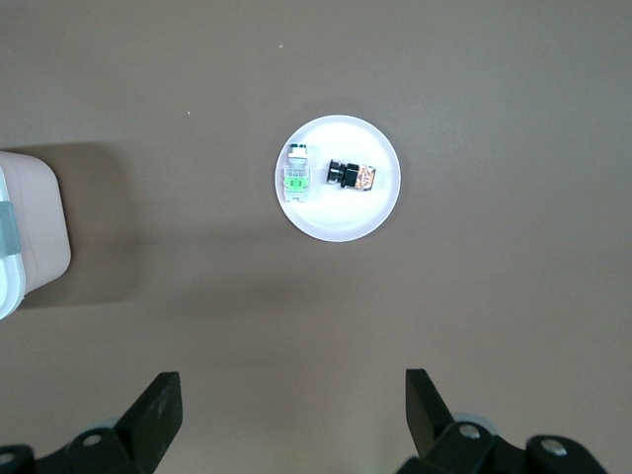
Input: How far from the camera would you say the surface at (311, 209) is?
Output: 58.8 cm.
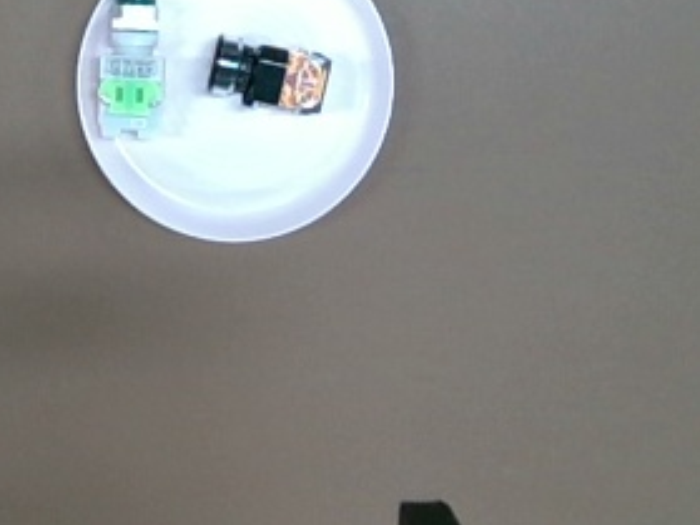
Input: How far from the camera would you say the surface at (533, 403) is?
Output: 64.6 cm.
